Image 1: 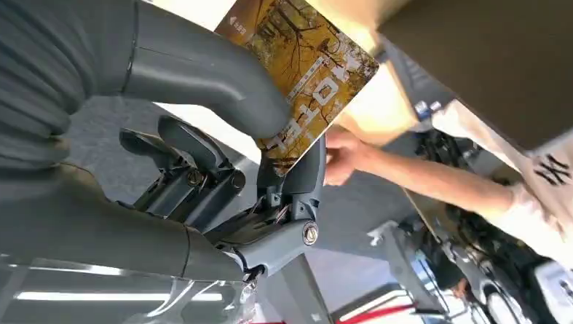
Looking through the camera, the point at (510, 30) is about 25.6 cm away.
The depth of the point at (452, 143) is 225.1 cm.
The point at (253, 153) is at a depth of 49.4 cm.
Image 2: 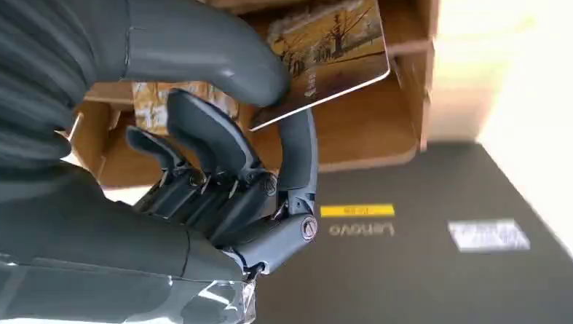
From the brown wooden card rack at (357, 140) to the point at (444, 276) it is 15.7 cm.
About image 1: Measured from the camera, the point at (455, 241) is 189.1 cm away.
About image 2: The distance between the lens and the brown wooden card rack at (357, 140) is 20.3 cm.
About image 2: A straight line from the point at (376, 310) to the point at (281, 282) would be 8.0 cm long.
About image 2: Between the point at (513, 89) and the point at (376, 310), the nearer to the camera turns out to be the point at (376, 310).
